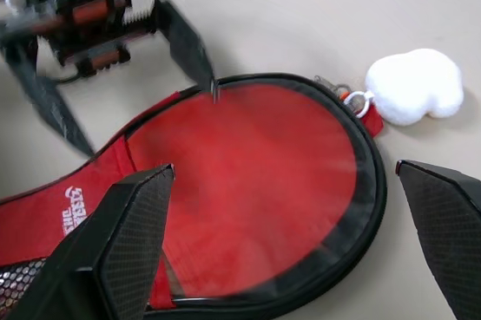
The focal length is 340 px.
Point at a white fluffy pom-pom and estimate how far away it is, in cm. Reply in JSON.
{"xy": [415, 84], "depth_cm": 24.3}
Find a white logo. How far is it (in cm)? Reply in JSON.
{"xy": [74, 215], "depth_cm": 20.2}
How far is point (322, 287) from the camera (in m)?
0.175
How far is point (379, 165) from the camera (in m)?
0.210
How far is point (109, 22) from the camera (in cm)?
19.7
